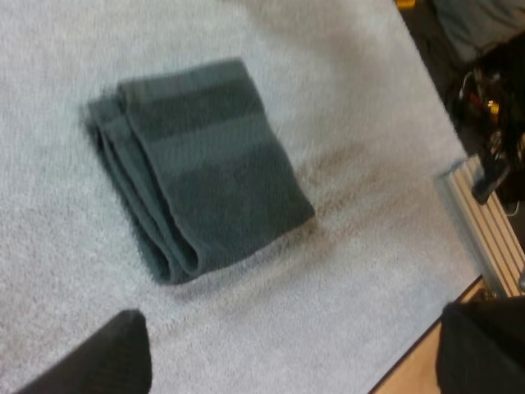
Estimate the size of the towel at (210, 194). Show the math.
Real span ~ 15.4 cm
Endpoints: (154, 77), (241, 259)
Span in the image = sqrt((241 - 154)**2 + (259 - 77)**2) = 202 px
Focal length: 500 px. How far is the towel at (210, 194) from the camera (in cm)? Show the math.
Depth = focal length * real span / span in the image = 500 * 15.4 / 202 = 38.1 cm
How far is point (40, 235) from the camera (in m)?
0.313
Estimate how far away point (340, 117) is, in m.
0.508
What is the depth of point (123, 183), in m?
0.347
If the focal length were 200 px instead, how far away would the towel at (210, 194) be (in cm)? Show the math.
Depth = focal length * real span / span in the image = 200 * 15.4 / 202 = 15.2 cm
